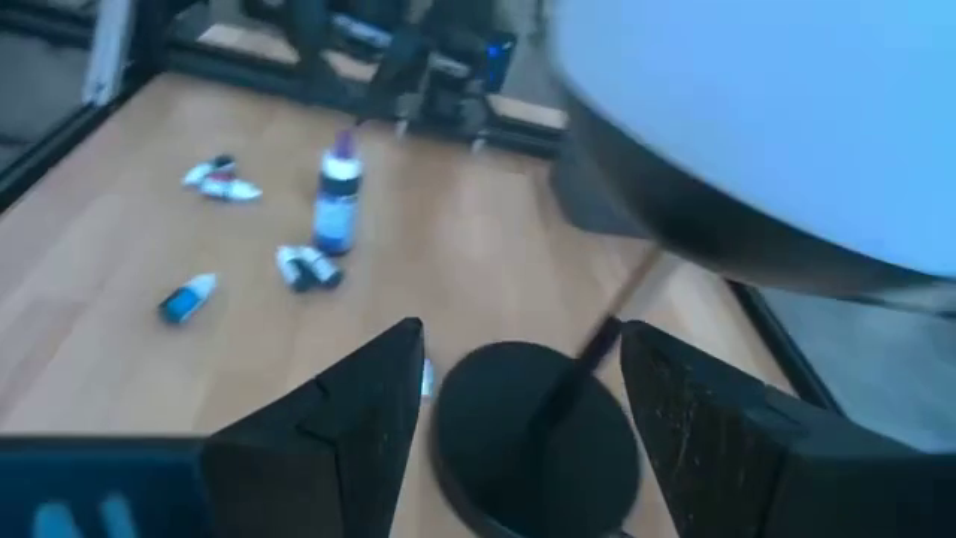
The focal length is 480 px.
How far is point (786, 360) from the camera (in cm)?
50.7
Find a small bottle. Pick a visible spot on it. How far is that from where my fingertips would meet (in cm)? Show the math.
Where the fingertips would meet: at (524, 349), depth ≈ 10.9 cm
Small bottle: at (339, 174), depth ≈ 38.3 cm
Forward = object depth - fingertip depth = 38.3 - 10.9 = 27.4 cm
Right of the fingertips ≈ -12.1 cm
Down from the fingertips ≈ -9.4 cm
Straight-line distance = sqrt(forward^2 + right^2 + down^2) = sqrt(27.4^2 + (-12.1)^2 + (-9.4)^2) = 31.4 cm
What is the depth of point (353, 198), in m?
0.401
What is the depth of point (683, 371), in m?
0.078
